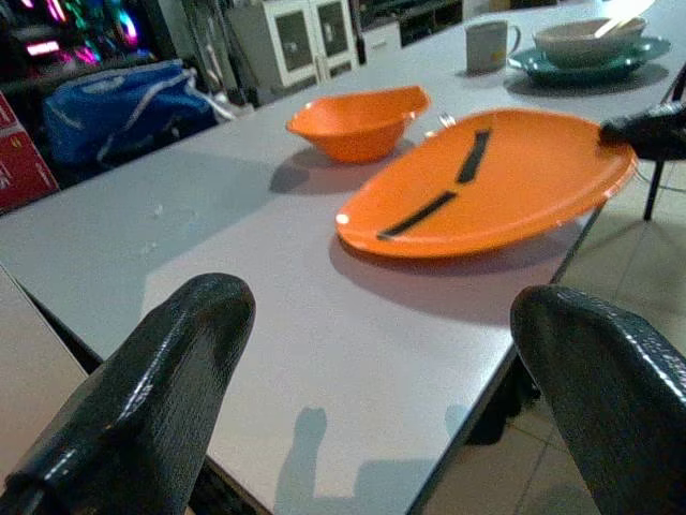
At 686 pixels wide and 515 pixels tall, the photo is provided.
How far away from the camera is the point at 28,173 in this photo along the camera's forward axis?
2.218 feet

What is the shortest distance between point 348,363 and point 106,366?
220mm

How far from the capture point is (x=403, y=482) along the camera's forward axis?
20.7 centimetres

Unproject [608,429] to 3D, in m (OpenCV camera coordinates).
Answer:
(0.043, 0.028, 0.072)

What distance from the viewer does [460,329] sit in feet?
0.930

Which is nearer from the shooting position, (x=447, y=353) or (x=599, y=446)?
(x=599, y=446)

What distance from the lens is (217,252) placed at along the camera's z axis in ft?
1.377

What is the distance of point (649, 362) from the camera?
0.065 m

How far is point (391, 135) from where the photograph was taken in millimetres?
506

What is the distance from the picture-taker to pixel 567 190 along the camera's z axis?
0.335m

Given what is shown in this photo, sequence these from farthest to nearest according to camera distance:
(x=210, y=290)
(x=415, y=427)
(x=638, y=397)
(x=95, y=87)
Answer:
(x=95, y=87) > (x=415, y=427) > (x=210, y=290) > (x=638, y=397)

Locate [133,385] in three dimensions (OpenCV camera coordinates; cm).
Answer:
(-3.0, 1.8, 6.1)

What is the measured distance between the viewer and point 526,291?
0.331 ft

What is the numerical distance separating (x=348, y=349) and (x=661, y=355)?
22.9 centimetres

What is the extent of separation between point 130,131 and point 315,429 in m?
0.767

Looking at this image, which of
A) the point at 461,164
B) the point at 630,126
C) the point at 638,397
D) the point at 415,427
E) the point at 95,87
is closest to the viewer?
the point at 638,397

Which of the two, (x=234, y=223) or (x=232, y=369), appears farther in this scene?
(x=234, y=223)

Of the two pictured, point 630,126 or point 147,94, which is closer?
point 630,126

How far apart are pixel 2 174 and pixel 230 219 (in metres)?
0.434

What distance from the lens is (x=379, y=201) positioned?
1.357 feet

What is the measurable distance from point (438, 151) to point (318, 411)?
0.967 ft

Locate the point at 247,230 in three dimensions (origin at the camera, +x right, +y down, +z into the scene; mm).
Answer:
(-102, -29, 448)

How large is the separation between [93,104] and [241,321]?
0.841 m
